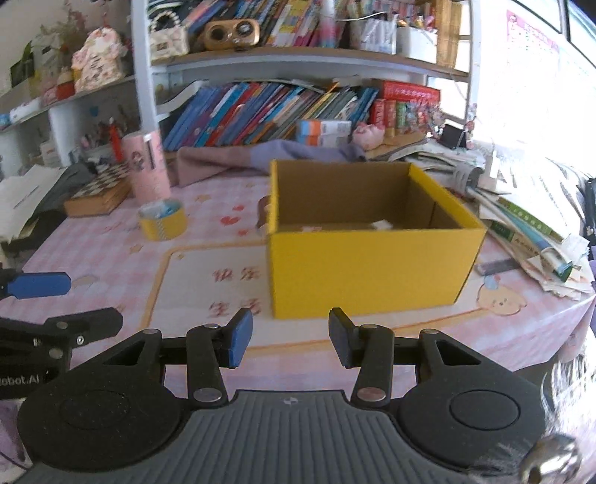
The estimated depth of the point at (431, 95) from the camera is 731 millimeters.
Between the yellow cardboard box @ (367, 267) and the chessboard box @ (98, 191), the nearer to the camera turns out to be the yellow cardboard box.
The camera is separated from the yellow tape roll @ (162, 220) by 433 millimeters.
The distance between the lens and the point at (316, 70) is 815 millimeters.
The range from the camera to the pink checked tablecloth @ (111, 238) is 466 millimeters.
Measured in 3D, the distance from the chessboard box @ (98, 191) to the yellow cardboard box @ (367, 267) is 617 millimeters.
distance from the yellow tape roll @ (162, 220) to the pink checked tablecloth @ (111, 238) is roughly 140 millimeters
